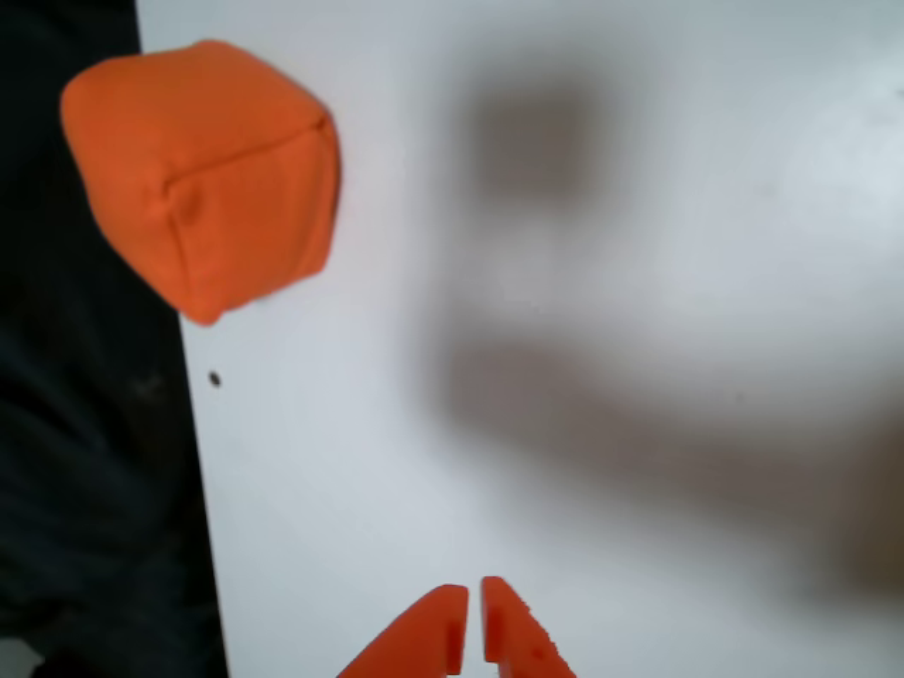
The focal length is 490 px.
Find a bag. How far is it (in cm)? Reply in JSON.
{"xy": [205, 168], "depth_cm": 13.0}
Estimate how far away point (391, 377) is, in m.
0.181
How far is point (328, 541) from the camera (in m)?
0.236
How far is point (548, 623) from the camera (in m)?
0.190
